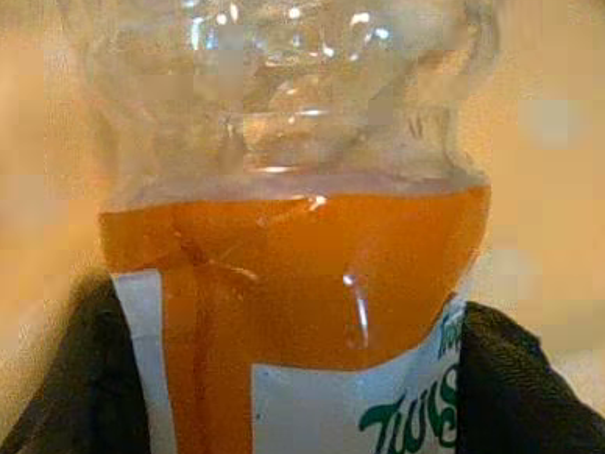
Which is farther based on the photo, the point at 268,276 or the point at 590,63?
the point at 590,63

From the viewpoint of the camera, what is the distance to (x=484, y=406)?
0.072m

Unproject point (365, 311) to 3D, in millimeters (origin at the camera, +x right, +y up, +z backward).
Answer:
(6, -9, -65)

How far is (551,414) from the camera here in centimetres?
6.8

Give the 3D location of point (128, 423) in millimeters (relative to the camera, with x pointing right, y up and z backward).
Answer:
(-19, -22, -68)

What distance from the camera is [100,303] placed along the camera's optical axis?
0.078 metres

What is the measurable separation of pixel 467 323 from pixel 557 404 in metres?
0.014

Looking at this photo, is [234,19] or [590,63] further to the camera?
[590,63]

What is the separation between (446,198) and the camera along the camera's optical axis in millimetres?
71

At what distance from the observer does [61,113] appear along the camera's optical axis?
3.51 inches

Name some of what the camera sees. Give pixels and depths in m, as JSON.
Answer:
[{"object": "bottle", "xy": [284, 259], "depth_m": 0.066}]

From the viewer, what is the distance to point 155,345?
71mm

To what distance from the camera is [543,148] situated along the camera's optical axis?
0.364 feet

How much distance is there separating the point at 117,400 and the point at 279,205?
2.8 cm

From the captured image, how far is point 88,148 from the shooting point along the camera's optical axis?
0.290 ft

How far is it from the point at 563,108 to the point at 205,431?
0.082 metres
